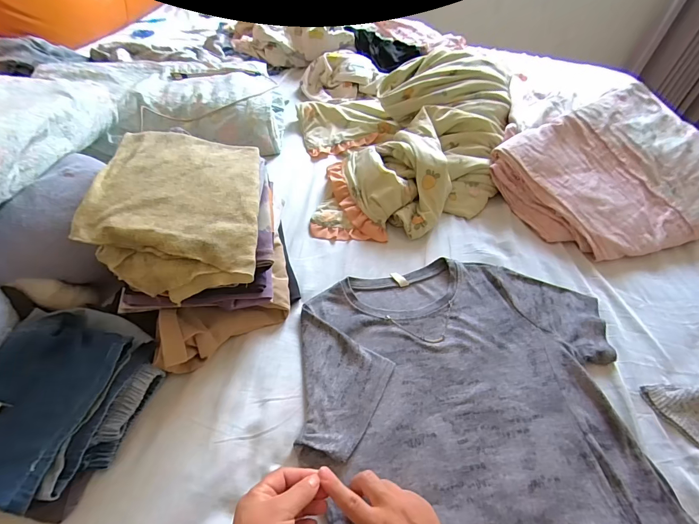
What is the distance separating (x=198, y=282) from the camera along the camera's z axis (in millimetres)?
430

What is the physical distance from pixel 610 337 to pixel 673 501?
0.752 feet

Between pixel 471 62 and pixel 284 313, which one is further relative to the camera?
pixel 471 62

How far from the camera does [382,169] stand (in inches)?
27.99

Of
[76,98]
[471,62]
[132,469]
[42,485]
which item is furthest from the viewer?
[471,62]

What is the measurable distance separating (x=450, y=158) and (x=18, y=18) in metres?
1.246

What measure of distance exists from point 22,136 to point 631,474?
0.906 meters

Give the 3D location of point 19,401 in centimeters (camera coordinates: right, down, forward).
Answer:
(-38.3, 16.2, 41.8)

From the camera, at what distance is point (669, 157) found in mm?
815

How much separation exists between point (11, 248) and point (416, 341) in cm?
56.9

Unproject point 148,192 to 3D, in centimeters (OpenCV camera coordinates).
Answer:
(-25.5, -8.8, 45.7)

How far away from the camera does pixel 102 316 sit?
48.8 cm

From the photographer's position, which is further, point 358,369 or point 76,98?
point 76,98

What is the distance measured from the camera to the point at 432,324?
0.575m

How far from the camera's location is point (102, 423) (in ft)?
1.316

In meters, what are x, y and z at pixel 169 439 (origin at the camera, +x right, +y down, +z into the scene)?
(-0.219, 0.217, 0.437)

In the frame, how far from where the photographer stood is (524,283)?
64.9 centimetres

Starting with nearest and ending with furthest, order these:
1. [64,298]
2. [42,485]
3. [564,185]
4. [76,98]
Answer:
[42,485] → [64,298] → [76,98] → [564,185]

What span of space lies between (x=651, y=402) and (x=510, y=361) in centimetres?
20.3

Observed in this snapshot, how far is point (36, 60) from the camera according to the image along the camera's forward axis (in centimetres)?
91.5

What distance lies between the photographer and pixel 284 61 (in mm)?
1201

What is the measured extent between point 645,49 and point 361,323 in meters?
2.536
